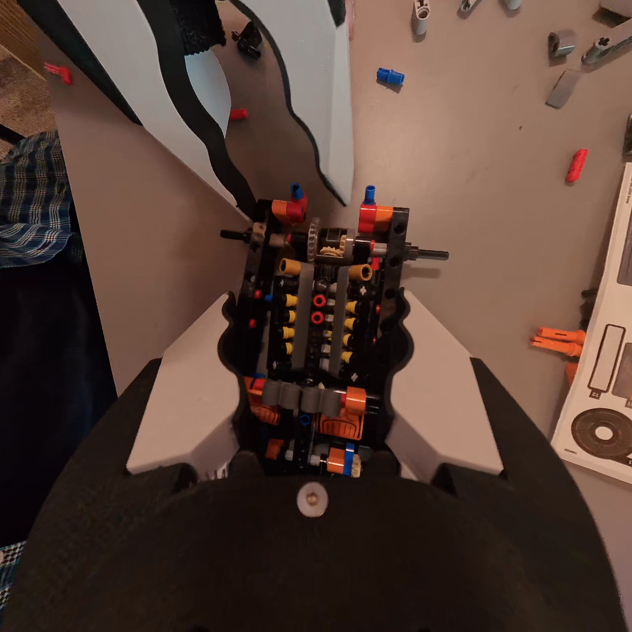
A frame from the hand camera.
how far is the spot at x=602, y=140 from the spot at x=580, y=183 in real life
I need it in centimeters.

Approx. 2 cm

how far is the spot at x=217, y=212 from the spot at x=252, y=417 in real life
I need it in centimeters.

Approx. 13 cm

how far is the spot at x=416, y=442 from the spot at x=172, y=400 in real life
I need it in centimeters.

Approx. 6 cm

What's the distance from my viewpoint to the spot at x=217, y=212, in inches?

Approx. 7 in

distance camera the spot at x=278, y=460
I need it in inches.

Approx. 5 in

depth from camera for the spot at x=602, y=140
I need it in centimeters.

Approx. 13 cm

